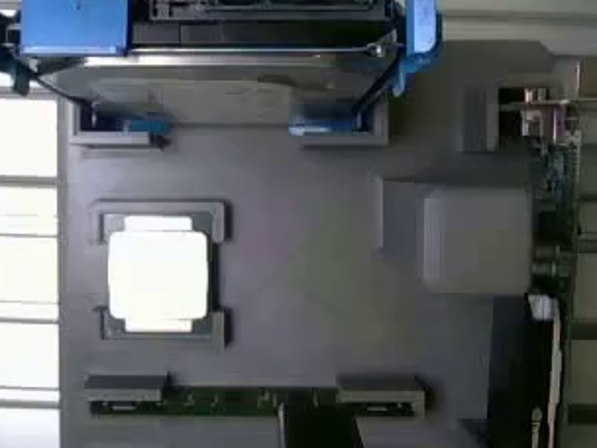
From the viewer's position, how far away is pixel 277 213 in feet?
1.115

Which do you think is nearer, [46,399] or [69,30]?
[69,30]

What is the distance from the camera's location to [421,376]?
34.6 centimetres

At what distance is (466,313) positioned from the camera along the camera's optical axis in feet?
1.132

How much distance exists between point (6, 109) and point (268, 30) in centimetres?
19.8

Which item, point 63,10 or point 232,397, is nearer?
point 63,10

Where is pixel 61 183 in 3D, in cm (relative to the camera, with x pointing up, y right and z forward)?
(1.8, -10.5, 33.7)

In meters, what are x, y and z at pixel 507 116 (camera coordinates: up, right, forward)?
(0.041, 0.080, 0.302)

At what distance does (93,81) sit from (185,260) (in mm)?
123

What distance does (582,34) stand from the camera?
0.350 m

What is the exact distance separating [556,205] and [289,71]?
0.400 ft

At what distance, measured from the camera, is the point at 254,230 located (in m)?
0.340

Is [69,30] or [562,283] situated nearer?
[69,30]

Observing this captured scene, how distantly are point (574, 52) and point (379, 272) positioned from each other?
0.132 m

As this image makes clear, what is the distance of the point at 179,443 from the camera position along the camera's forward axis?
1.135ft

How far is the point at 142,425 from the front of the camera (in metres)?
0.345

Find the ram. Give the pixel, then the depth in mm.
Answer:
[201,401], 343 mm

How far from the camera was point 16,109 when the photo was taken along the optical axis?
13.50 inches

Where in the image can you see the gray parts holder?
[297,319]
